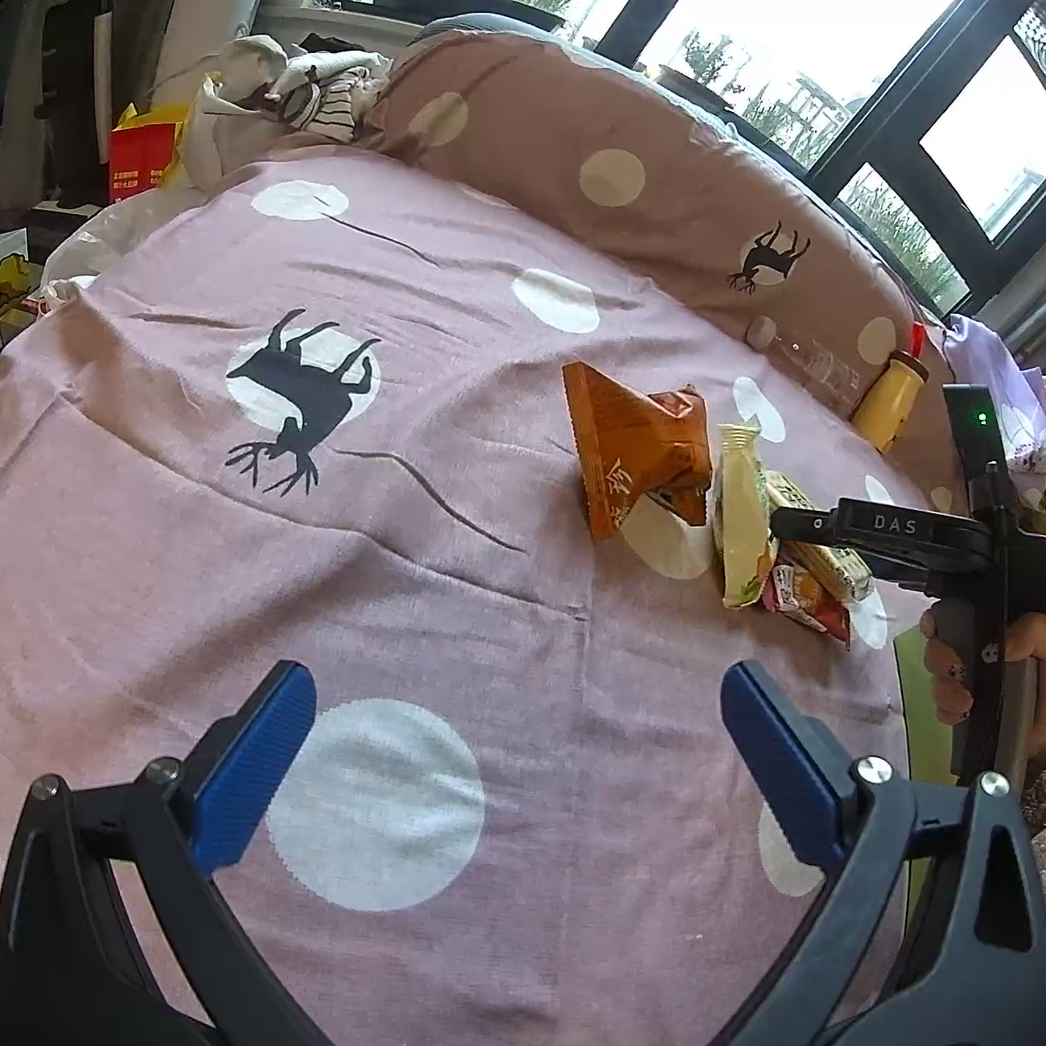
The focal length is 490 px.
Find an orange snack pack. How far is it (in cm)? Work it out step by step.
Pixel: (640, 444)
Edges: (577, 452), (707, 433)
Apparent span = √((707 − 577)² + (452 − 433)²) = 131 px
True span ≈ 6.2 cm
Distance = focal length × true span ÷ apparent span = 490 × 6.2 ÷ 131 = 23.2 cm
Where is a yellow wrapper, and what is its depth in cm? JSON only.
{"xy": [747, 549], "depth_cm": 23.2}
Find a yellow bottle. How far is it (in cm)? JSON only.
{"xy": [882, 412], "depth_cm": 50.6}
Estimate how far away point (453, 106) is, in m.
0.363
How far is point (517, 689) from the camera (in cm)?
17.2
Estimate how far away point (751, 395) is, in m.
0.388
